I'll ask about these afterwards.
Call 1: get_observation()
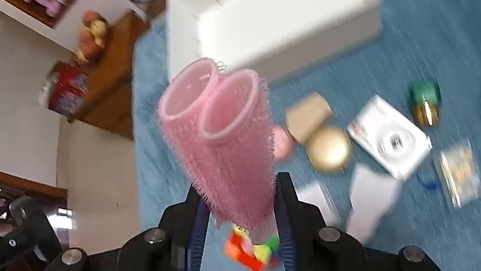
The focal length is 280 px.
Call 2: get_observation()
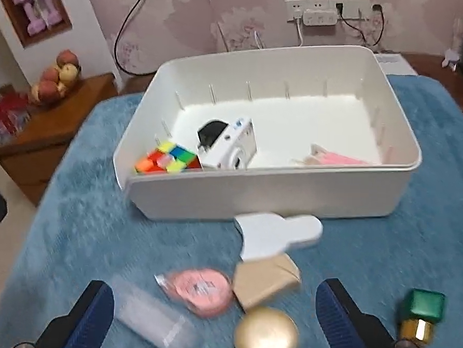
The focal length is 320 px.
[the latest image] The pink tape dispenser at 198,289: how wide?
1.7in
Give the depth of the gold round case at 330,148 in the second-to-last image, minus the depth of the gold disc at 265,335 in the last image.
3.0in
